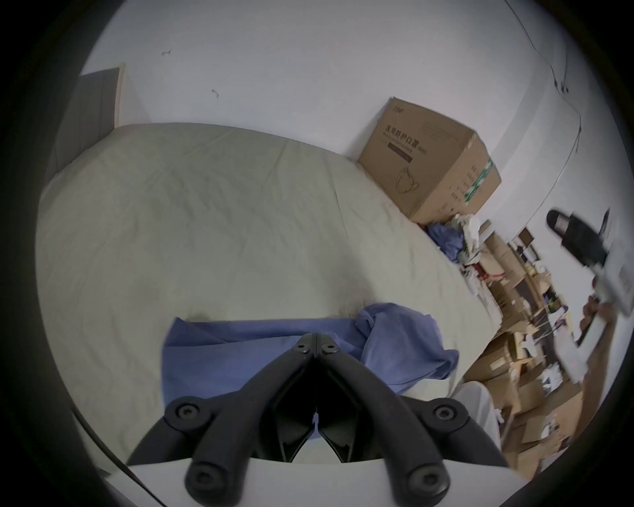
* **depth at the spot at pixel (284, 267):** 0.314 m.
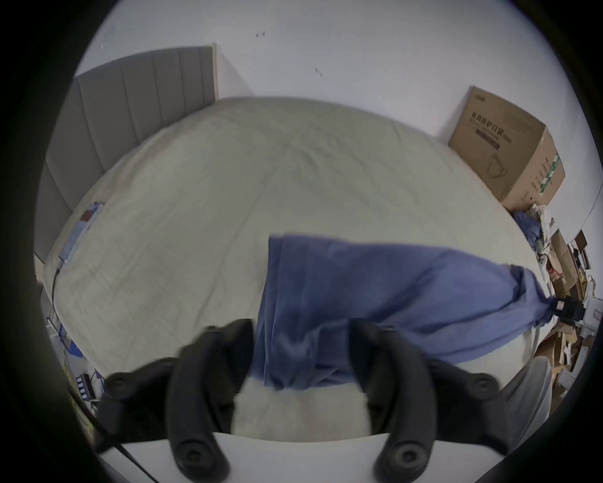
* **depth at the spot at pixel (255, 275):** 0.168 m.
